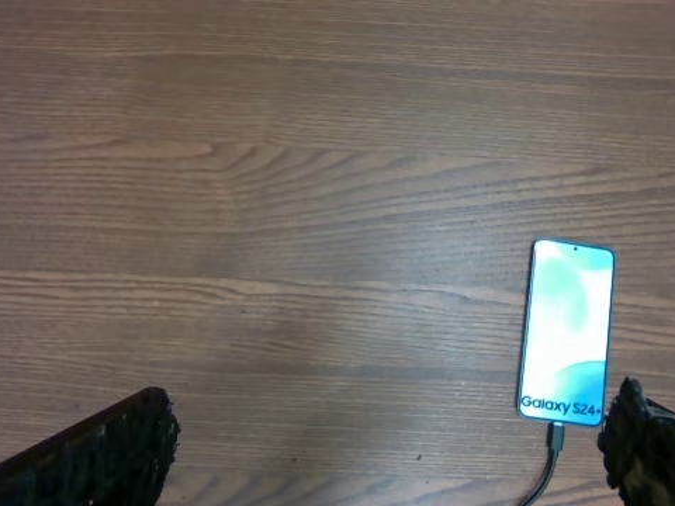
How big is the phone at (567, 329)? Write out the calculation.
True span ≈ 15.6 cm
Edge pixels: (558, 421), (577, 243)
Span in the image = √((577 − 558)² + (421 − 243)²) = 179 px
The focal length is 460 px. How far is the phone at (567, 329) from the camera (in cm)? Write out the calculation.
Depth = focal length × true span / span in the image = 460 × 15.6 / 179 = 40.1 cm
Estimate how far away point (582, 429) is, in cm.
39.6
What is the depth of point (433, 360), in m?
0.397
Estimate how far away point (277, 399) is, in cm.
38.3
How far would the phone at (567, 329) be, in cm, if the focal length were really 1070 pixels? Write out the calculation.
Depth = focal length × true span / span in the image = 1070 × 15.6 / 179 = 93.3 cm
